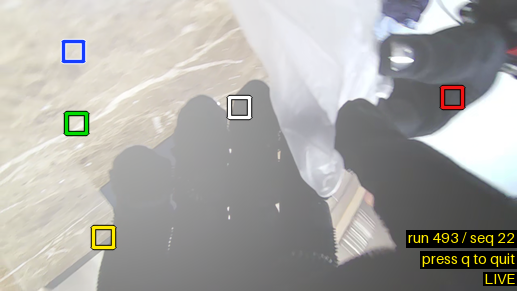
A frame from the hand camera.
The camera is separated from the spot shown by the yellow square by 42 cm.
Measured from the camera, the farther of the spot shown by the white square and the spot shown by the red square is the spot shown by the red square.
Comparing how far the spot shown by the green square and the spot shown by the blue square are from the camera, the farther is the spot shown by the green square.
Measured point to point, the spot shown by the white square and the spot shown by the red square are 15 cm apart.
